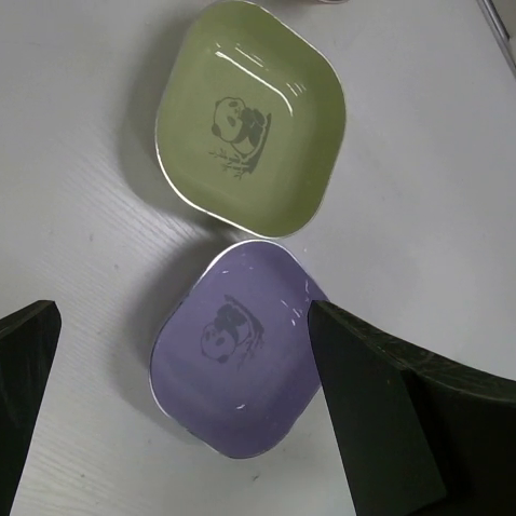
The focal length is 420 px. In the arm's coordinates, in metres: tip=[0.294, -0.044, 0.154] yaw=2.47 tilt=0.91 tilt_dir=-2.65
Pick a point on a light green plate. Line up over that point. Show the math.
Light green plate: at (252, 119)
Where the gripper would land: (89, 273)
Gap right in the picture ~ 0.123 m
Gap up in the picture ~ 0.112 m
Picture right, in the arm's axes = (cos(yaw), sin(yaw)) = (cos(2.47), sin(2.47)) = (-0.783, 0.622)
Picture up, in the arm's axes = (-sin(yaw), cos(yaw)) = (-0.622, -0.783)
Move = gap right * picture right + gap up * picture up = 0.123 * (-0.783, 0.622) + 0.112 * (-0.622, -0.783) = (-0.166, -0.011) m
Goal = tip + move = (0.294, -0.044) + (-0.166, -0.011) = (0.128, -0.055) m
Distance to move = sqrt((-0.166)**2 + (-0.011)**2) = 0.166 m
Lined up already (within 0.02 m)? 0.166 >= 0.02, so no
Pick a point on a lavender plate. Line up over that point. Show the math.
Lavender plate: at (232, 365)
Where the gripper would land: (89, 273)
Gap right in the picture ~ 0.111 m
Gap up in the picture ~ -0.078 m
Picture right, in the arm's axes = (cos(yaw), sin(yaw)) = (cos(2.47), sin(2.47)) = (-0.783, 0.622)
Picture up, in the arm's axes = (-sin(yaw), cos(yaw)) = (-0.622, -0.783)
Move = gap right * picture right + gap up * picture up = 0.111 * (-0.783, 0.622) + (-0.078) * (-0.622, -0.783) = (-0.038, 0.130) m
Goal = tip + move = (0.294, -0.044) + (-0.038, 0.130) = (0.256, 0.086) m
Distance to move = sqrt((-0.038)**2 + 0.130**2) = 0.135 m
Lined up already (within 0.02 m)? 0.135 >= 0.02, so no
